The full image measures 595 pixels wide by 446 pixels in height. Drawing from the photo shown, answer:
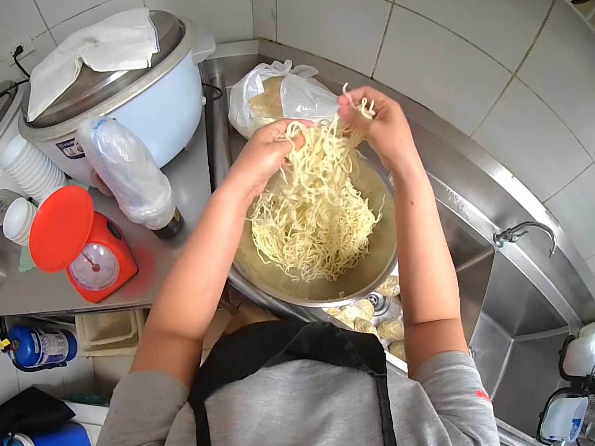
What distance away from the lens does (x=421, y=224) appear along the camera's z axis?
311 mm

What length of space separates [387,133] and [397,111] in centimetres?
3.4

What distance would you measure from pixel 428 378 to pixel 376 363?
0.231 feet

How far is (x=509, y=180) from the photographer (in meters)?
0.566

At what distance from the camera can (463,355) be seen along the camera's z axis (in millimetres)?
248

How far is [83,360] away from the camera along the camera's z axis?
3.140ft

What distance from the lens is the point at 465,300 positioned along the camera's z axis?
0.777m

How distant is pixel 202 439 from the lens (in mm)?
156

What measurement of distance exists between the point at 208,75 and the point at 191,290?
74.4cm

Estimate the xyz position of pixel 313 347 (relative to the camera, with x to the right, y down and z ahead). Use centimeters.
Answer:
(2.1, 14.3, 29.5)

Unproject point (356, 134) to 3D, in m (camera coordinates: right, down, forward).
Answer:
(0.082, -0.121, 0.357)

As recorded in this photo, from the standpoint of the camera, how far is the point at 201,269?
29.9 centimetres

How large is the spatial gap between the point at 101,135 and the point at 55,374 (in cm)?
126.9

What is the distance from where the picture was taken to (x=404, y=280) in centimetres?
34.1

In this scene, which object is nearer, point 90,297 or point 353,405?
point 353,405

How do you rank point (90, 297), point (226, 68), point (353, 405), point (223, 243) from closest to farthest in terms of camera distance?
point (353, 405) → point (223, 243) → point (90, 297) → point (226, 68)

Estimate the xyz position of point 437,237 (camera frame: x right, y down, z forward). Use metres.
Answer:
(0.177, 0.014, 0.315)

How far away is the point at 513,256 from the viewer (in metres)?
0.646

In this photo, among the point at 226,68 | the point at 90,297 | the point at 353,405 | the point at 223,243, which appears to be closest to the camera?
the point at 353,405

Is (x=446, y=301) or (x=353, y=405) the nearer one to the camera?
(x=353, y=405)

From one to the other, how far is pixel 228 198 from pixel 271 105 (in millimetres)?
489

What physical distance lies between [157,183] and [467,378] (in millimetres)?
489

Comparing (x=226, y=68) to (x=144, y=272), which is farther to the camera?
(x=226, y=68)
